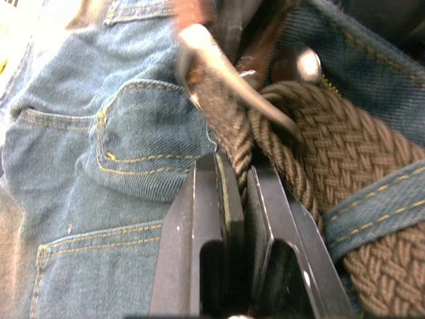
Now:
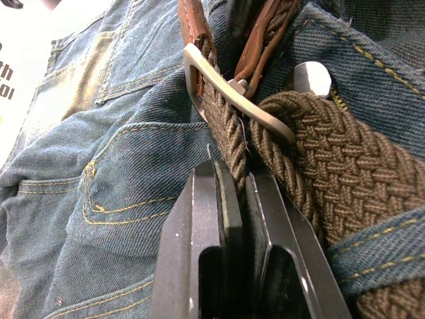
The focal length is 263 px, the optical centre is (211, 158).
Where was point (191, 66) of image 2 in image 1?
on the gripper
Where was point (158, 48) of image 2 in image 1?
out of view
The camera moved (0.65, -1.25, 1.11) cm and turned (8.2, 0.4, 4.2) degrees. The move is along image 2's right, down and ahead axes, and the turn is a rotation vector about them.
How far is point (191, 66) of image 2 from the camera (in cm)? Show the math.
Same point in image 1: it moves with the camera, so can't triangulate
Depth ≈ 8.9 cm
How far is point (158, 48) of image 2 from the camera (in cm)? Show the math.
Same point in image 1: out of view, so can't triangulate
Depth ≈ 18.3 cm
